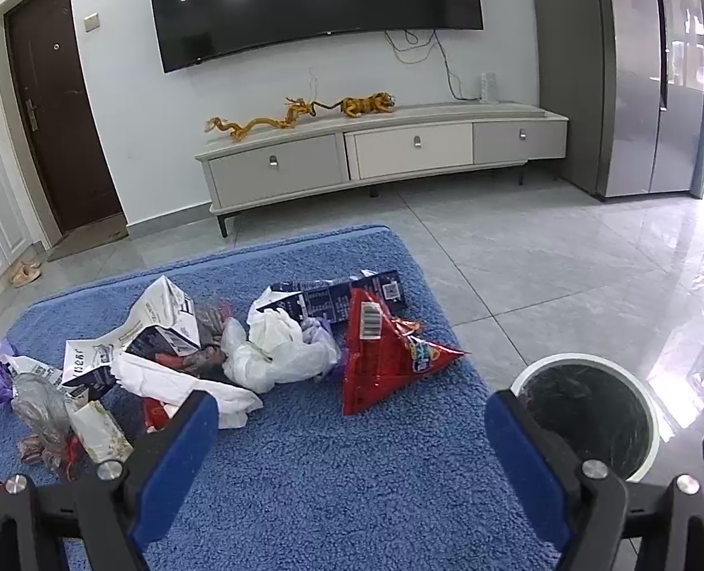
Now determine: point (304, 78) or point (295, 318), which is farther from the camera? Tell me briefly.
It would be point (304, 78).
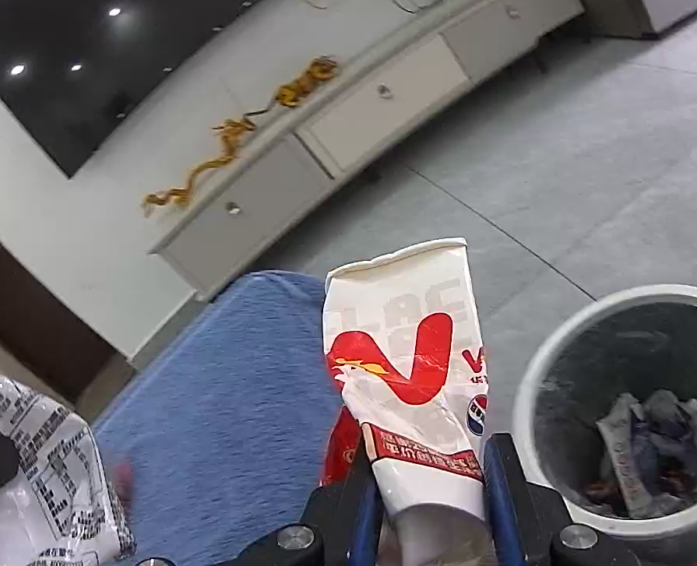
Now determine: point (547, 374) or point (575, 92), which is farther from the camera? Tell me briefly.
It would be point (575, 92).
